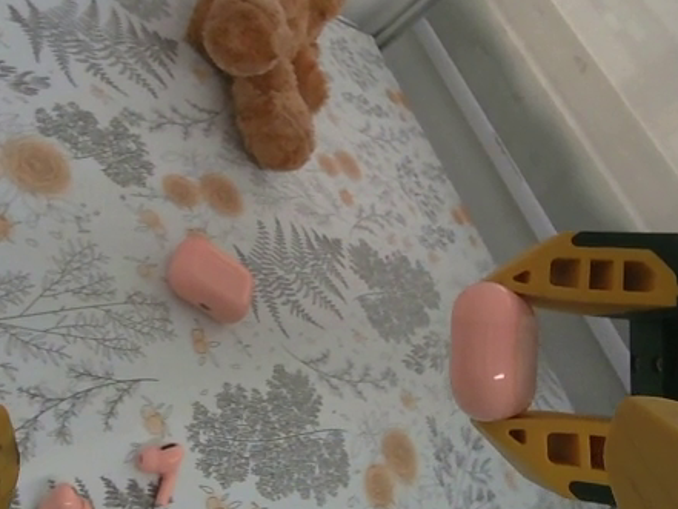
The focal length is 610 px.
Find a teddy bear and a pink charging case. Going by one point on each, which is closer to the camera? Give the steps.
Teddy bear: at (259, 22), depth ≈ 43.4 cm
Pink charging case: at (494, 325), depth ≈ 18.9 cm
Comparison: 18.9 < 43.4
Closer: pink charging case
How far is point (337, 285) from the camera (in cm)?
51.4
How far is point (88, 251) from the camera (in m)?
0.351
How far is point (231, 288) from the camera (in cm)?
38.8
